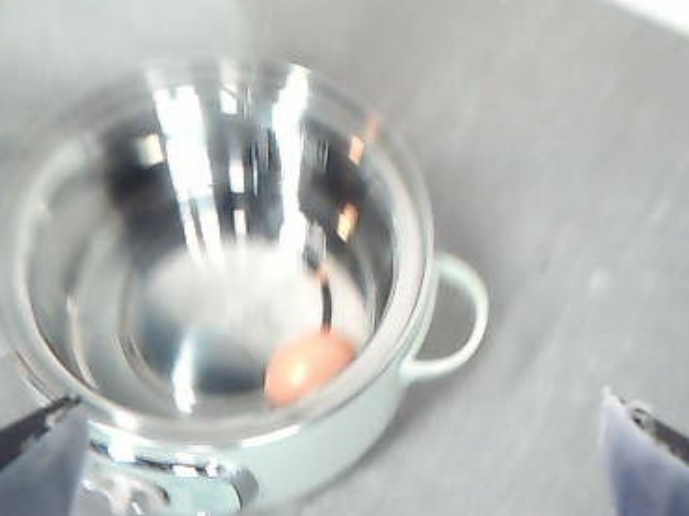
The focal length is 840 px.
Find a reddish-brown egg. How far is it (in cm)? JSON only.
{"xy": [310, 364], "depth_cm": 46.6}
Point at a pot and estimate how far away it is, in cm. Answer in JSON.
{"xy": [330, 457], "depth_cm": 46.5}
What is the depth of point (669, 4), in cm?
73.9
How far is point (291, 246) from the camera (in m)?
0.57
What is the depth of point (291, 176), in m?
0.52
